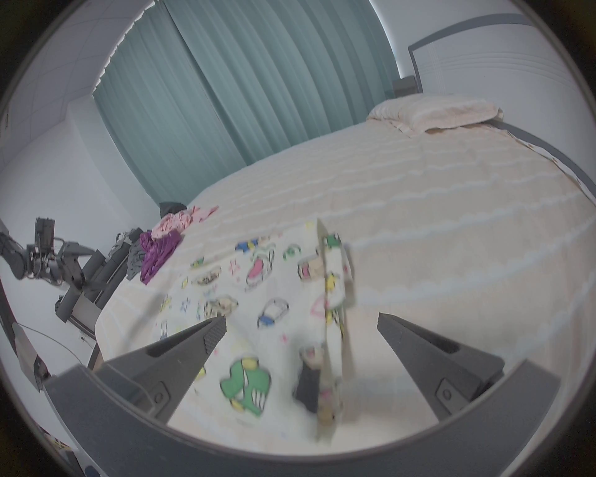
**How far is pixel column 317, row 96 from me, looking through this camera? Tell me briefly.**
Maybe 103.5 cm.

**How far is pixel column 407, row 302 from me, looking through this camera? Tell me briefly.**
Maybe 12.4 cm.

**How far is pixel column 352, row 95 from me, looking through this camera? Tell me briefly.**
Maybe 100.6 cm.

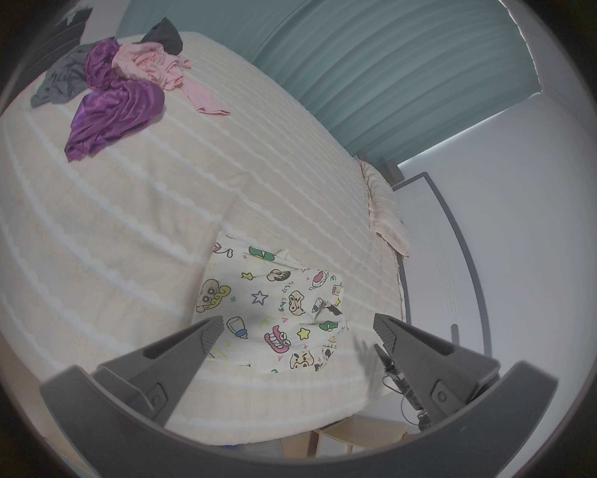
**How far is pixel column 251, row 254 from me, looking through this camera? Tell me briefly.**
Maybe 25.4 cm.

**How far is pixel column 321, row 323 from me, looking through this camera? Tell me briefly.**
Maybe 28.7 cm.

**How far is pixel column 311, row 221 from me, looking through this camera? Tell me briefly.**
Maybe 44.9 cm.

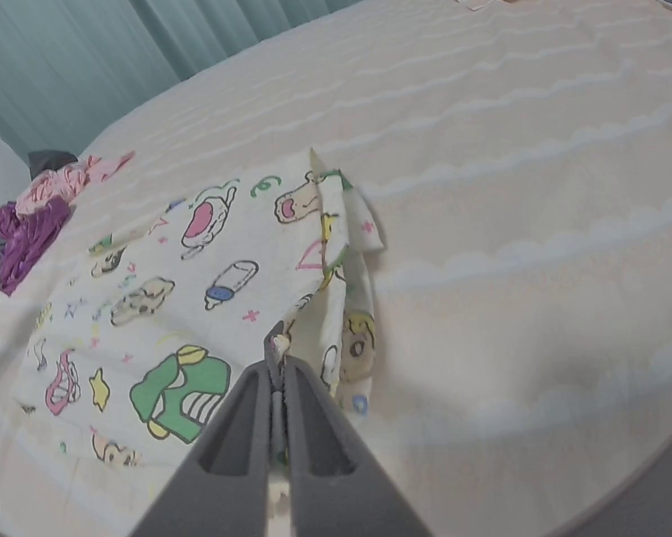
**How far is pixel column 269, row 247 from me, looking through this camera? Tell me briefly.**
Maybe 15.2 cm.

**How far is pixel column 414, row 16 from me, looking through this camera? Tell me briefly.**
Maybe 44.3 cm.

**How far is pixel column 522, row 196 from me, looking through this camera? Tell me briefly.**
Maybe 16.6 cm.

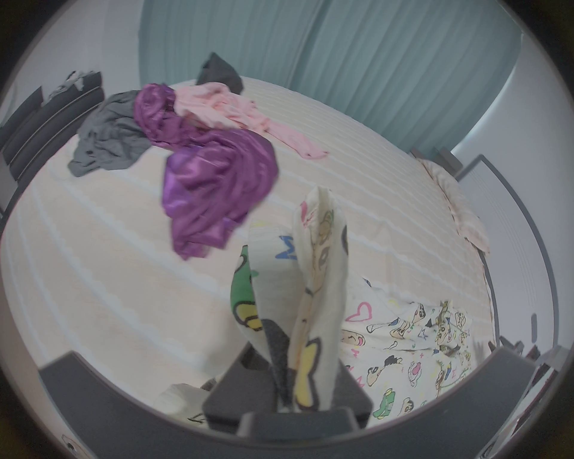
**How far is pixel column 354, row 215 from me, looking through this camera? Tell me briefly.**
Maybe 28.5 cm.

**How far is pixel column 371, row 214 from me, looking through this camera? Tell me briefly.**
Maybe 30.3 cm.

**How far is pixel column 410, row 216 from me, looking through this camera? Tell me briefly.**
Maybe 36.7 cm.

